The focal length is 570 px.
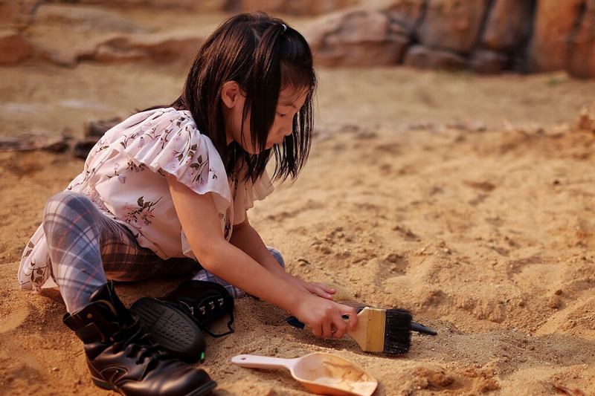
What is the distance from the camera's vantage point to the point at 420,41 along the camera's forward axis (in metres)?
6.97

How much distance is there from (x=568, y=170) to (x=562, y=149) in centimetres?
50

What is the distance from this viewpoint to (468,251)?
7.72 ft

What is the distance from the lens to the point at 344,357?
1.47 m

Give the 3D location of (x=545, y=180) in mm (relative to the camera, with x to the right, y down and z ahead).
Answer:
(1386, -100, 3160)

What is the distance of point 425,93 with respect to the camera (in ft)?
20.0

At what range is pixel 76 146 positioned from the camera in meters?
3.32

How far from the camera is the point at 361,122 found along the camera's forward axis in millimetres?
4895

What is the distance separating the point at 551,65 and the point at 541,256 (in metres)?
5.03

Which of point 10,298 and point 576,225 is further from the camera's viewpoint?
point 576,225

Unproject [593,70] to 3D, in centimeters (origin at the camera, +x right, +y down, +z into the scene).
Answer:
(326, -140, 623)

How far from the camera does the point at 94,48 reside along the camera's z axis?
625 centimetres

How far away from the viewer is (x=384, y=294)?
1993 mm

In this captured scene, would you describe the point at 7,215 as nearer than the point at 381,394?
No

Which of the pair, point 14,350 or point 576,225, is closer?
point 14,350

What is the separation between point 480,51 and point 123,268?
6187 mm

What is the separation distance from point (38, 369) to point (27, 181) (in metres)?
1.68

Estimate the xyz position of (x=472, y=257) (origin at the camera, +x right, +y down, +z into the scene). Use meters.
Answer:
(0.71, 0.24, 2.29)

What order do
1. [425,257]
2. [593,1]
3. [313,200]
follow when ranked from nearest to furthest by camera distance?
[425,257] < [313,200] < [593,1]

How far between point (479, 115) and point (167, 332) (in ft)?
14.6

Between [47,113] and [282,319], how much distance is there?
336cm

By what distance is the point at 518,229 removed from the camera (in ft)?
8.56

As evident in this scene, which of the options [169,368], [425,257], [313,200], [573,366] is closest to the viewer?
[169,368]
